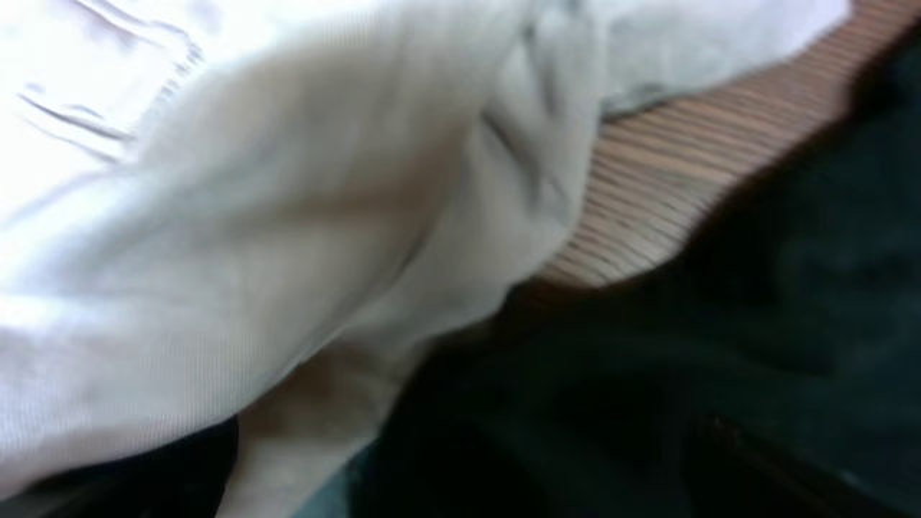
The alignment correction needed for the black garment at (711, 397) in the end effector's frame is 81 mm right and 34 mm down.
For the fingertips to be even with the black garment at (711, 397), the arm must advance 44 mm.
